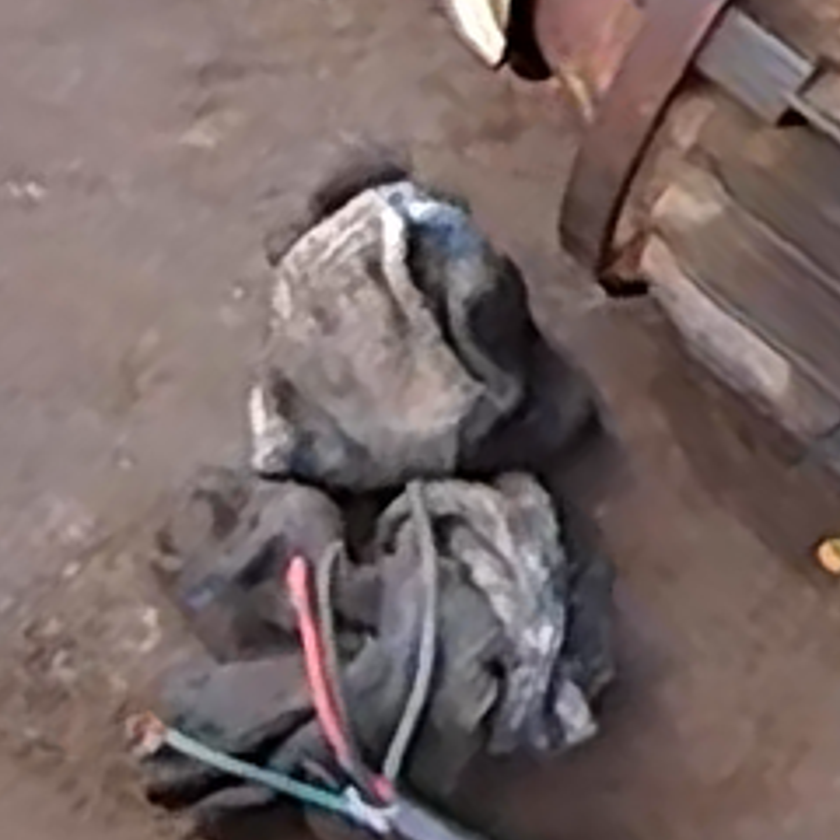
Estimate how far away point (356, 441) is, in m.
0.417
